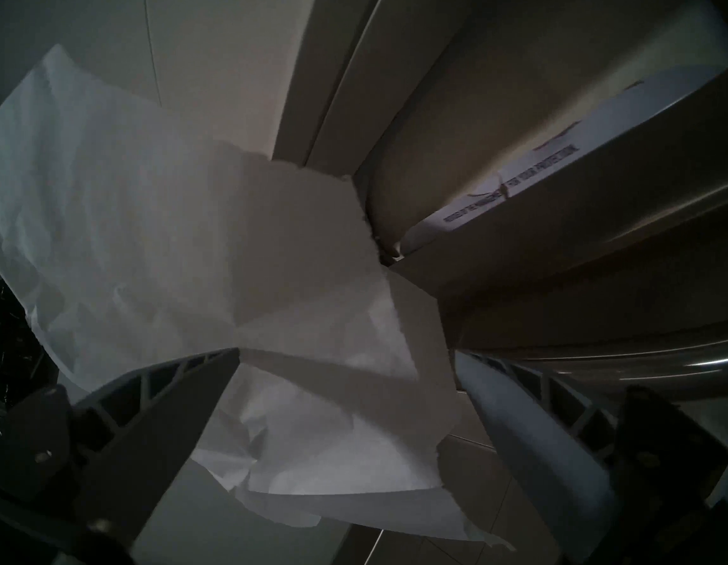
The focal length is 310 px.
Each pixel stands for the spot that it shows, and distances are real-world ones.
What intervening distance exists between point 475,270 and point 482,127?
4.74 inches

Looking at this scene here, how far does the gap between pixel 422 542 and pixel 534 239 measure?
1.472 m

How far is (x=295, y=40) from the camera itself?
141 mm

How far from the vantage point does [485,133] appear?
164mm

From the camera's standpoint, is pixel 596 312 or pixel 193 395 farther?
pixel 596 312

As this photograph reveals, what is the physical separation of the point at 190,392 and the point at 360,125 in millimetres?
155

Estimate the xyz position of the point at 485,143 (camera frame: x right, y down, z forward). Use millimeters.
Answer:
(70, -79, 169)

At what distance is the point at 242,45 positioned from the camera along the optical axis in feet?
0.507

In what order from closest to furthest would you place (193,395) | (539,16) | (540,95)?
(193,395) → (539,16) → (540,95)

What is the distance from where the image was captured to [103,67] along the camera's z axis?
0.704 feet

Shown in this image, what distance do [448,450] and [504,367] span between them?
1.537 m

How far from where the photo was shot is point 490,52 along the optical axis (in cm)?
12.6

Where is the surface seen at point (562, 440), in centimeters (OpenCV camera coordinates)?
(4.4, 3.5, 6.3)

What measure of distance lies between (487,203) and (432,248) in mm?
67

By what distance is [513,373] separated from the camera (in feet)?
0.284

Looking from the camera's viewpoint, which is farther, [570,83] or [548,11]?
[570,83]

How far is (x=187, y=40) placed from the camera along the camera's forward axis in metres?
0.163

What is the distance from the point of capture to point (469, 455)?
1.260 metres

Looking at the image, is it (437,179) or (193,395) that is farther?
(437,179)

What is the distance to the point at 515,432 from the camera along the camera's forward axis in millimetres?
79

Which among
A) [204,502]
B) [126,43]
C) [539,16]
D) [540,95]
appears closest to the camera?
[539,16]

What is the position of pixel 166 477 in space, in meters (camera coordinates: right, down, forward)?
(-0.049, 0.050, 0.068)
